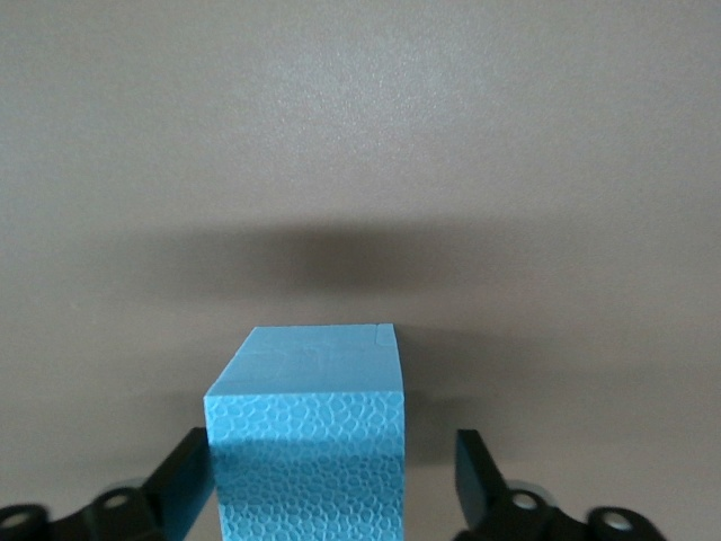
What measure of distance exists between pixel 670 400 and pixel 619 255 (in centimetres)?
7.4

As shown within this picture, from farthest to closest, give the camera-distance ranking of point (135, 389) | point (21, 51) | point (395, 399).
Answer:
point (135, 389)
point (21, 51)
point (395, 399)

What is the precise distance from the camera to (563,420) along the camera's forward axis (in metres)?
0.195

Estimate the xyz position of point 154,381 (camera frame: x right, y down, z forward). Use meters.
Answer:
(-0.091, 0.046, 0.189)

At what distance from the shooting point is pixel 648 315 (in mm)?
183

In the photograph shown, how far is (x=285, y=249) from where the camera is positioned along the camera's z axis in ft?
0.575

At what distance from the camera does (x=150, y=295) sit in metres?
0.180

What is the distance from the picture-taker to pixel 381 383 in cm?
13.2

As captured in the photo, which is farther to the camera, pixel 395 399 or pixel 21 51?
pixel 21 51

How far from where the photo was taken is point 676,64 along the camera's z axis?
0.158 meters

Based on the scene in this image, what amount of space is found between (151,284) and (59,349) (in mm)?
52

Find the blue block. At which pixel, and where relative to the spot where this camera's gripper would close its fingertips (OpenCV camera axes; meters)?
(306,451), offset (-0.007, -0.010, -0.035)

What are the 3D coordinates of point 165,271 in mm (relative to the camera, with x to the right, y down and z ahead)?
(-81, -2, 177)

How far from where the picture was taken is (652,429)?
19.7 centimetres

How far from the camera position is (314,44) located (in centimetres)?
15.5

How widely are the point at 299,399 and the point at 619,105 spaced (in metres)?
0.155

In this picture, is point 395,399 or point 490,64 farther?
point 490,64

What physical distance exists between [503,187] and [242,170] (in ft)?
0.330
